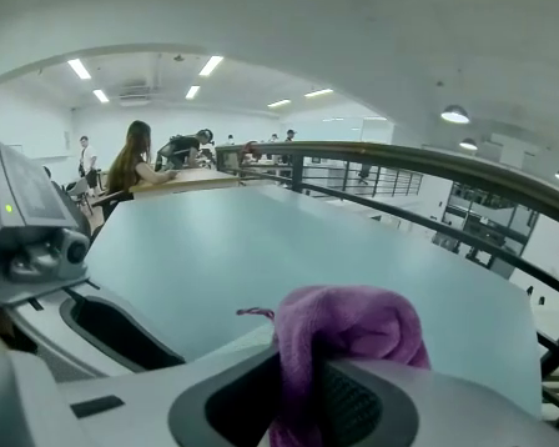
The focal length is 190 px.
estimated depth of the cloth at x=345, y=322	9 centimetres
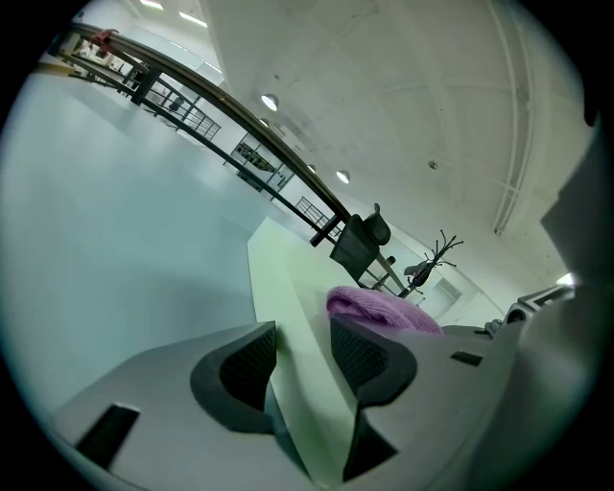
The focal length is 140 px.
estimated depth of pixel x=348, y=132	340 centimetres
